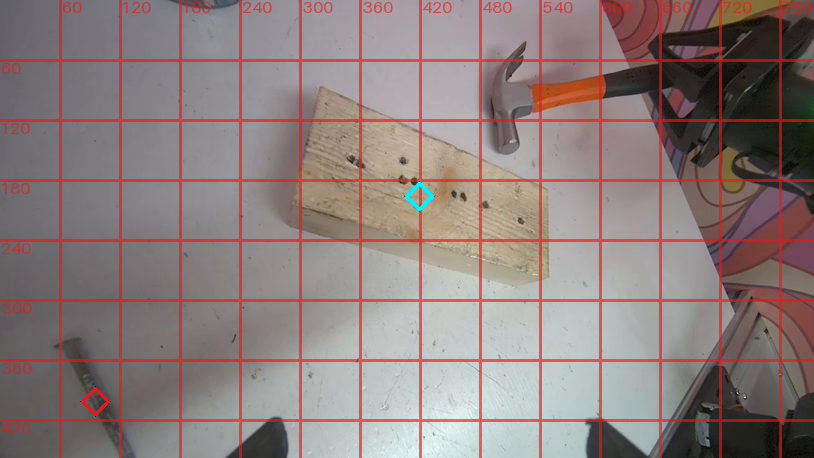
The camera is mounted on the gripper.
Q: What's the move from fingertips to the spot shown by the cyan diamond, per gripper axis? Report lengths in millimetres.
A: 9mm to the left, 34mm up and 144mm forward
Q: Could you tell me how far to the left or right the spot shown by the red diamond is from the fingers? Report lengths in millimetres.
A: 164mm to the left
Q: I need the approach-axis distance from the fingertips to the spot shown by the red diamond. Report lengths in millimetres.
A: approx. 40mm
